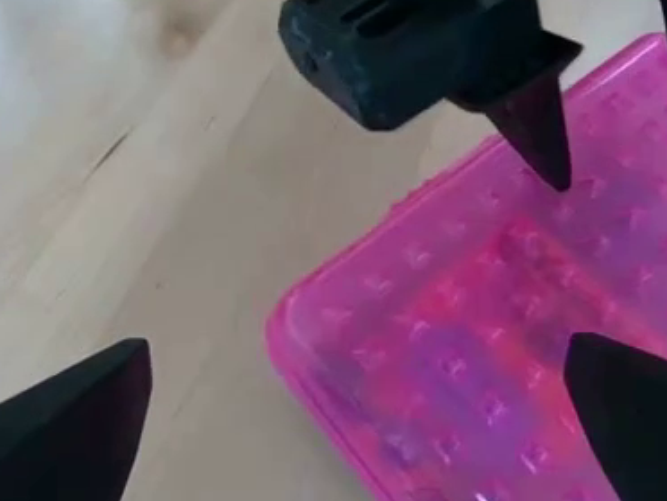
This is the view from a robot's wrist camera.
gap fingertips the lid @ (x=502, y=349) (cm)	11.5
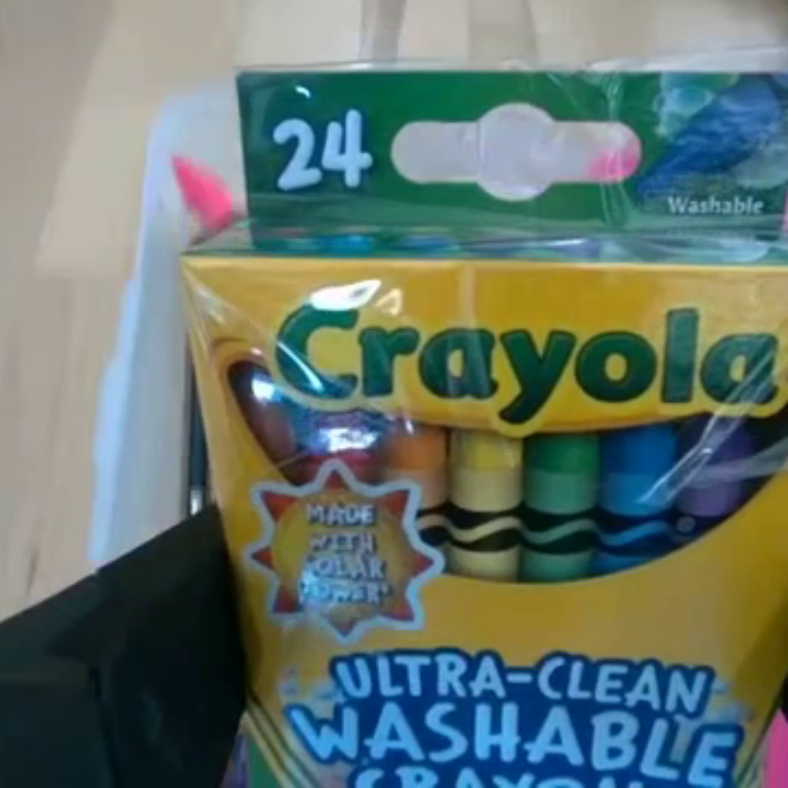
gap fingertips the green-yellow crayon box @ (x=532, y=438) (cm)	4.2
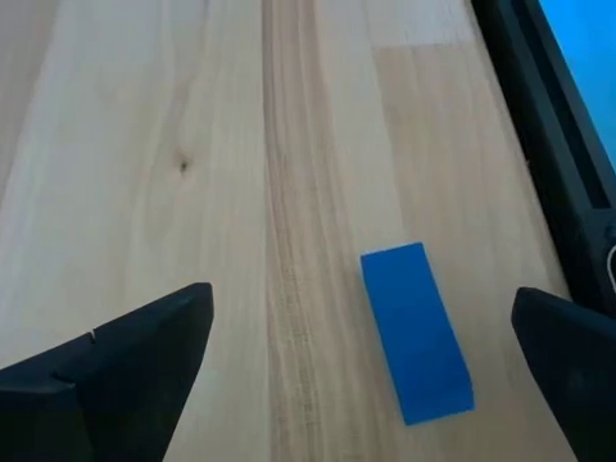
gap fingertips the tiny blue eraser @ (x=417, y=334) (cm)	2.3
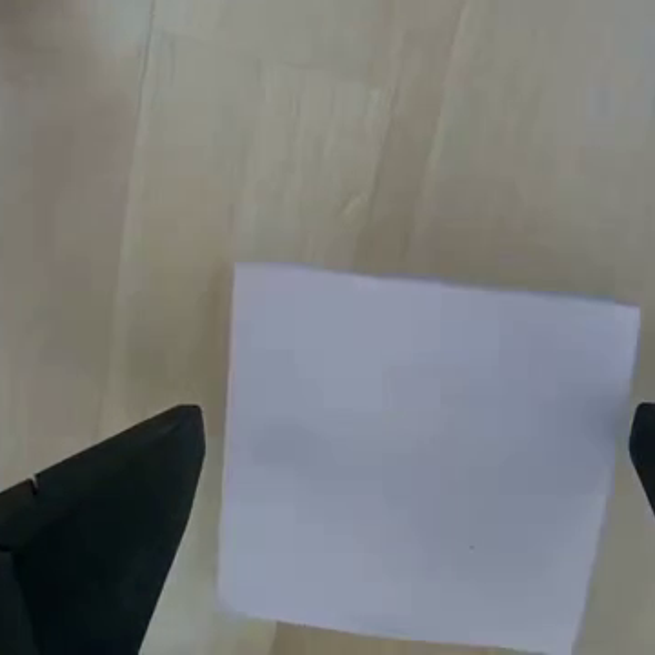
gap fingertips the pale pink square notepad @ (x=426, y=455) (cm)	0.4
